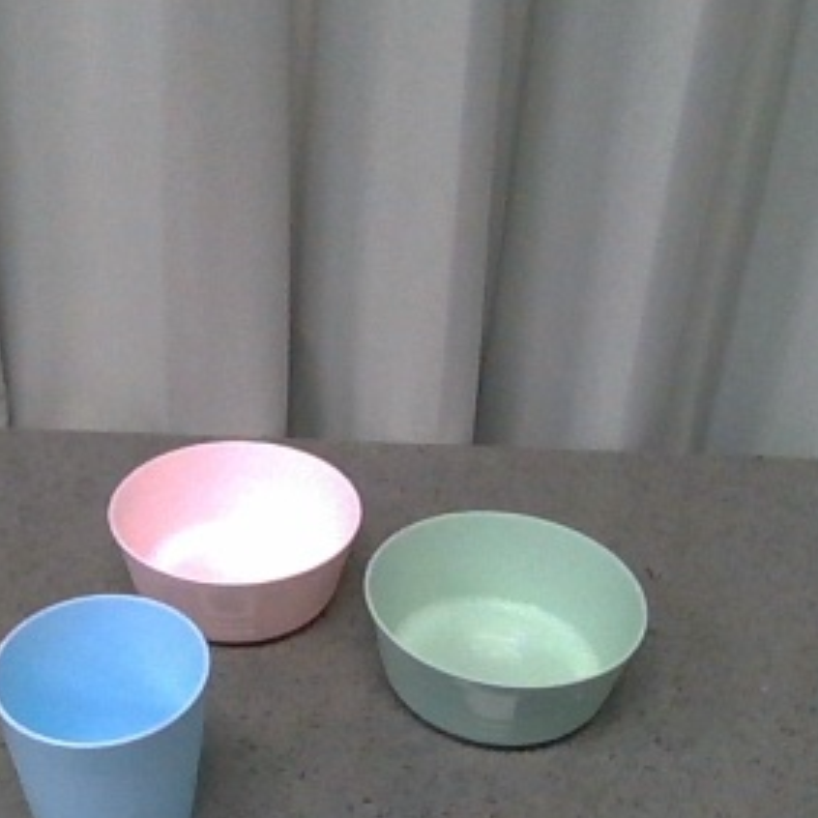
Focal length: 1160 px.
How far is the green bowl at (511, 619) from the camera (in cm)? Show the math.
True size: about 11.6 cm
Edge pixels: (378, 628), (645, 628)
Apparent size = 645 - 378 = 267 px
Depth = focal length * true size / apparent size = 1160 * 11.6 / 267 = 50.4 cm
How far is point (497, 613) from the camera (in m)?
0.550
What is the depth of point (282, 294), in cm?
67.6
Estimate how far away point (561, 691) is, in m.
0.448
